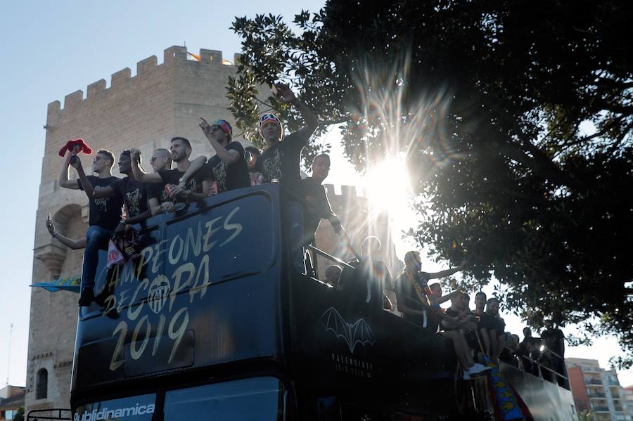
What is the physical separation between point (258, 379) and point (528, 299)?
5.99m

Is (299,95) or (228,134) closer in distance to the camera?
(228,134)

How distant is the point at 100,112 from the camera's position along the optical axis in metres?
30.0

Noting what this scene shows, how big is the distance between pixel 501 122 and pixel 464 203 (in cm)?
162

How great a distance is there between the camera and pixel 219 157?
15.9ft

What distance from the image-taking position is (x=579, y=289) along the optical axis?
8617 mm

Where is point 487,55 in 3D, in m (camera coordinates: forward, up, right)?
(8.39, 2.04, 2.26)

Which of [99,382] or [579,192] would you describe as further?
[579,192]

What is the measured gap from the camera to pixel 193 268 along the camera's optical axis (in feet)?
13.9

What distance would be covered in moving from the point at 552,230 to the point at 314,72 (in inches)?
151

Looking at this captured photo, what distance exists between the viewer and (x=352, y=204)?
3055 cm

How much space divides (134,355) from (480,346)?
403 cm

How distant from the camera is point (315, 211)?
15.8 feet

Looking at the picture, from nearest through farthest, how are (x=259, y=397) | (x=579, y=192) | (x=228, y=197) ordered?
(x=259, y=397)
(x=228, y=197)
(x=579, y=192)

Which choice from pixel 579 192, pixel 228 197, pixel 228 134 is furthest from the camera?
pixel 579 192

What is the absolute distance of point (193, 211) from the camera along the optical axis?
176 inches

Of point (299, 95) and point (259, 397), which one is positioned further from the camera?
point (299, 95)

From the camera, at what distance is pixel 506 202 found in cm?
927

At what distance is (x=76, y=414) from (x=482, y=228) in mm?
6298

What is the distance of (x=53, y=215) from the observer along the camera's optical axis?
2950cm

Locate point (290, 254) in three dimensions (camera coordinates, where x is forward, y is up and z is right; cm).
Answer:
(405, -28, -16)

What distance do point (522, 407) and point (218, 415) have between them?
178 inches

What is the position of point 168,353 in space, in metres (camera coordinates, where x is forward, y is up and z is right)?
(4.04, -0.91, -0.94)
